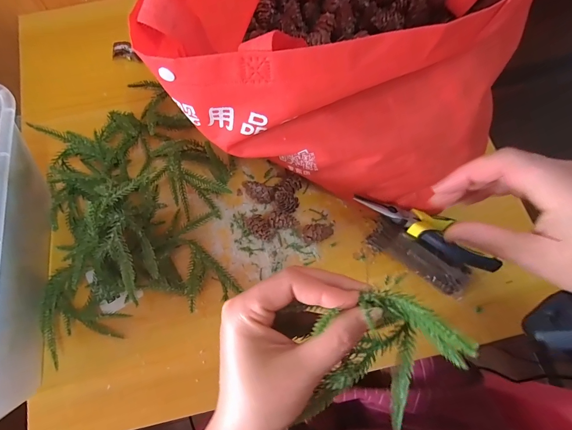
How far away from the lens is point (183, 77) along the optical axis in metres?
0.232

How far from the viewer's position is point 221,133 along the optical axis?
287 millimetres

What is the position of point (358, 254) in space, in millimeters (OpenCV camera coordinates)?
(82, 48, 378)

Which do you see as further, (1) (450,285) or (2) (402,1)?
(2) (402,1)

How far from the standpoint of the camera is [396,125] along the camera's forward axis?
323 mm

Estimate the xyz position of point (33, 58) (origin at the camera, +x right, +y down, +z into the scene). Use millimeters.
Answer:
(-365, -224, 443)

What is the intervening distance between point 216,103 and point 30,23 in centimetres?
44.2

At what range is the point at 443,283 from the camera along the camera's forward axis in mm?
358

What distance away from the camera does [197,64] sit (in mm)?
222

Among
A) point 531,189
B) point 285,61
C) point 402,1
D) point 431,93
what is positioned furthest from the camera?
point 402,1

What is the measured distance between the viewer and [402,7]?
0.394 m

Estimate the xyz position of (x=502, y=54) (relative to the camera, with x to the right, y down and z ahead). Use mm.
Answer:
(198, -145, 333)

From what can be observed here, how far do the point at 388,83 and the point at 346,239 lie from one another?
16.6cm

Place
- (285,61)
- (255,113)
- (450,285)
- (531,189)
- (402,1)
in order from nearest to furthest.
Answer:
(531,189) < (285,61) < (255,113) < (450,285) < (402,1)

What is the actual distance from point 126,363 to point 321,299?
0.850 ft

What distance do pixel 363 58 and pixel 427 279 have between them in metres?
0.241

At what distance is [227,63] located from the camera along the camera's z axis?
224 mm

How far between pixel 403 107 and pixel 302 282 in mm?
222

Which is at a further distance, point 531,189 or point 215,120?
point 215,120

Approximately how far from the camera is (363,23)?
412 millimetres

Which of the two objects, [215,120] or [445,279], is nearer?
[215,120]

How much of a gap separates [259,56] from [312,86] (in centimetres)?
4.6

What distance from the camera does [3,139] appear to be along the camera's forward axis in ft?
0.818
